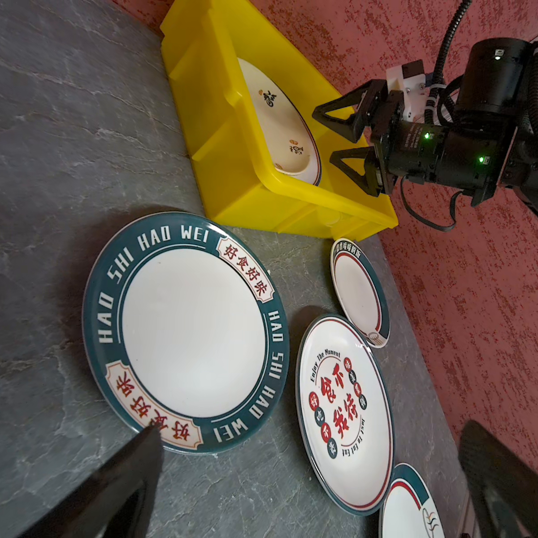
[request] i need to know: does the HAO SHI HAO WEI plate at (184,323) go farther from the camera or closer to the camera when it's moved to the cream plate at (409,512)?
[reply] Farther.
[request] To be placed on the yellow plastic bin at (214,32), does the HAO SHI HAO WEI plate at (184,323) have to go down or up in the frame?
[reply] Up.
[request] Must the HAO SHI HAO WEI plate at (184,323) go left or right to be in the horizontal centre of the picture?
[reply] Right.
